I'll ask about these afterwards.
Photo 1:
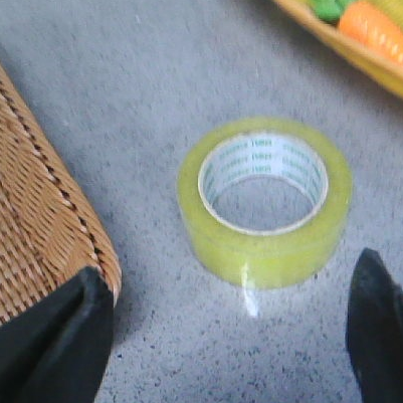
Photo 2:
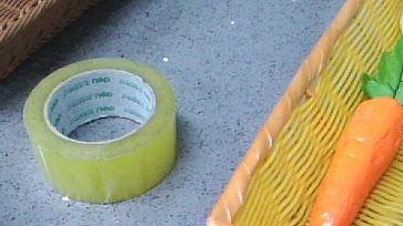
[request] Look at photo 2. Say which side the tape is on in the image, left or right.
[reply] left
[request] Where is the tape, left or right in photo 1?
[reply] right
